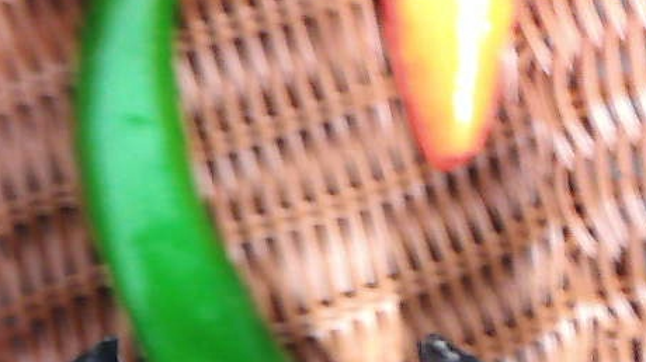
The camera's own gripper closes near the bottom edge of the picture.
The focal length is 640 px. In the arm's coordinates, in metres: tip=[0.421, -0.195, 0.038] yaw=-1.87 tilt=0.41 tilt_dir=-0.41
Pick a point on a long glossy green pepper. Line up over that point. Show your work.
Long glossy green pepper: pixel (181, 312)
Spot straight below the gripper: (271, 358)
Error right in the picture ≈ -0.017 m
Error up in the picture ≈ 0.011 m
Picture right, in the arm's axes = (cos(yaw), sin(yaw)) = (cos(-1.87), sin(-1.87)) = (-0.295, -0.956)
Picture up, in the arm's axes = (-sin(yaw), cos(yaw)) = (0.956, -0.295)
Move = error right × picture right + error up × picture up = -0.017 × (-0.295, -0.956) + 0.011 × (0.956, -0.295) = (0.016, 0.013) m
Goal = tip + move = (0.421, -0.195) + (0.016, 0.013) = (0.437, -0.182) m
Distance to move = √(0.016² + 0.013²) = 0.021 m
Lined up to begin with (within 0.02 m)? 0.021 ≥ 0.02, so no
